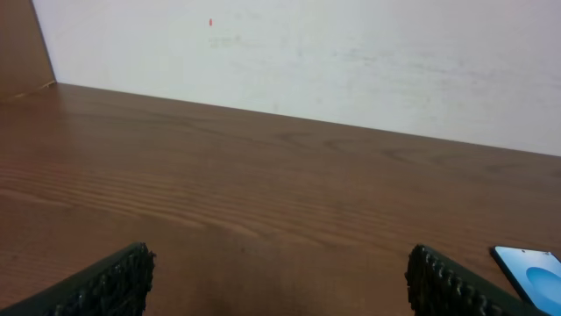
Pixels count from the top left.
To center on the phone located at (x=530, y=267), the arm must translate right.
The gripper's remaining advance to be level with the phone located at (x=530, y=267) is 161mm.
